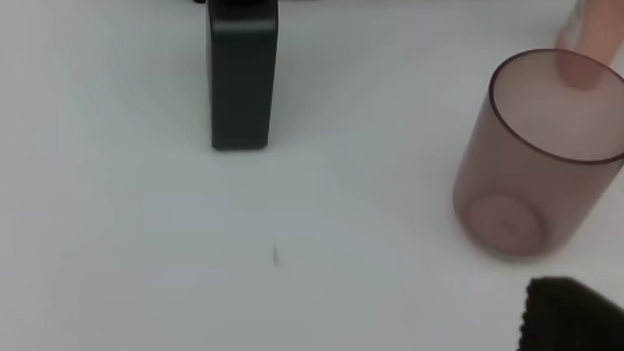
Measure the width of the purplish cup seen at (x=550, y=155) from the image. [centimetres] 6.5 cm
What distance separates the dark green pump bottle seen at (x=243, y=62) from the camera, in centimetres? 40.2 cm
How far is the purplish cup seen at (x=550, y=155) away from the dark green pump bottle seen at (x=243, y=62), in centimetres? 14.9 cm
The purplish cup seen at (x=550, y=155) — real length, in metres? 0.110 m
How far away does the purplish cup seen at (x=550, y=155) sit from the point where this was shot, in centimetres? 35.1 cm
